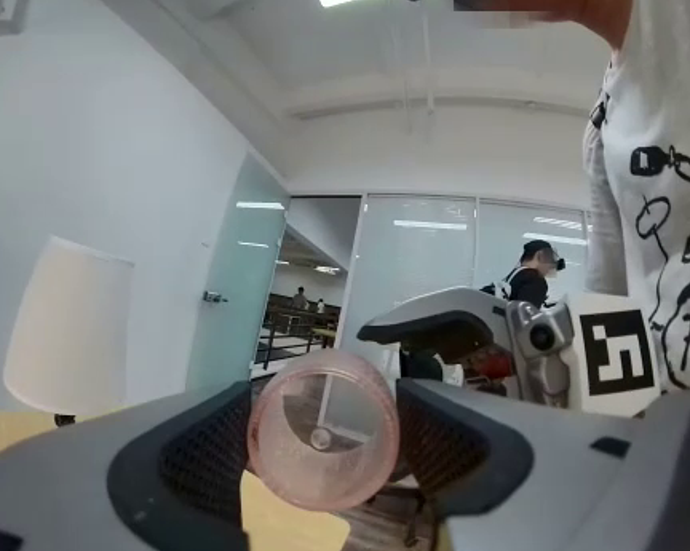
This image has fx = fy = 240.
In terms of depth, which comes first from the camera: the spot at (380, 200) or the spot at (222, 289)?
the spot at (222, 289)

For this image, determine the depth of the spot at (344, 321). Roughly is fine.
223 centimeters

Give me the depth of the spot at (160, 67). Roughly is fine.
100 centimeters

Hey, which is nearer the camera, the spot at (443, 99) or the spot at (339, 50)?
the spot at (339, 50)

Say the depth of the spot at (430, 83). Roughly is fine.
185 centimeters

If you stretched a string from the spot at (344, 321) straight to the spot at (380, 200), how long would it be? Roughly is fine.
124 centimeters

